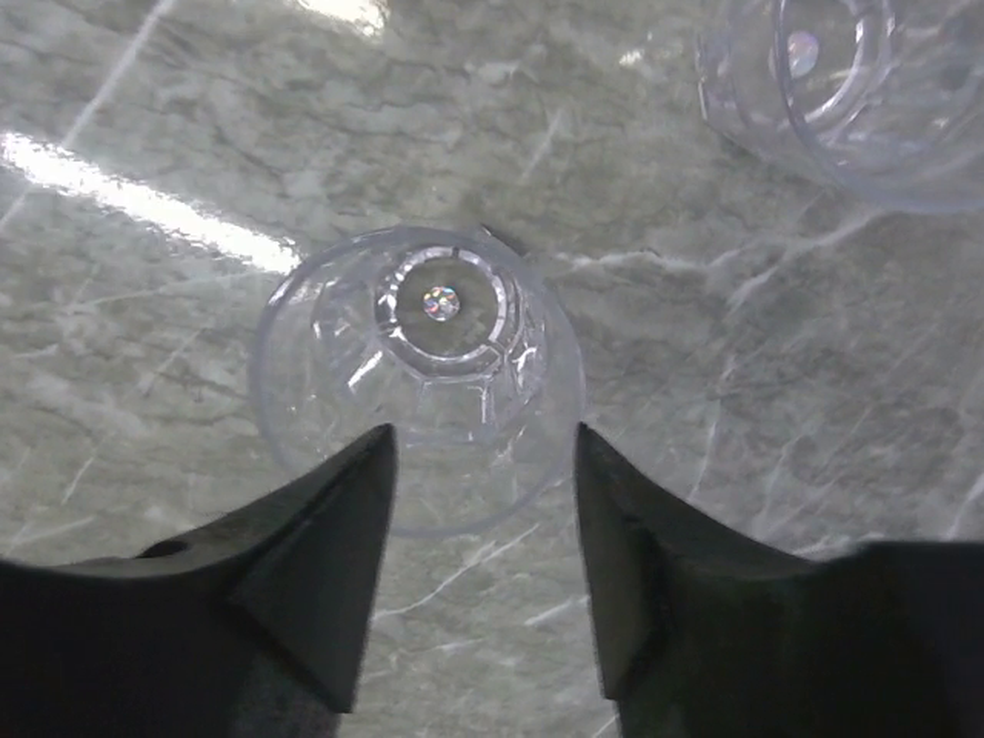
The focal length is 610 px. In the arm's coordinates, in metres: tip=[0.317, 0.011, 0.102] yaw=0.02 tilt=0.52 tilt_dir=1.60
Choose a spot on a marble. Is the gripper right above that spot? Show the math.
Marble: at (780, 331)
Going straight down, the gripper lands at: (493, 329)
Offset right in the image ≈ 0.113 m
Offset up in the image ≈ -0.001 m
Image right, in the arm's axes = (cos(yaw), sin(yaw)) = (cos(0.02), sin(0.02)) = (1.000, 0.020)
Image up, in the arm's axes = (-sin(yaw), cos(yaw)) = (-0.020, 1.000)
Move = offset right × image right + offset up × image up = 0.113 × (1.000, 0.020) + (-0.001) × (-0.020, 1.000) = (0.113, 0.001) m
Goal = tip + move = (0.317, 0.011) + (0.113, 0.001) = (0.430, 0.012) m
Length of the move = √(0.113² + 0.001²) = 0.113 m
Lined up (within 0.02 m)? 0.113 ≥ 0.02, so no
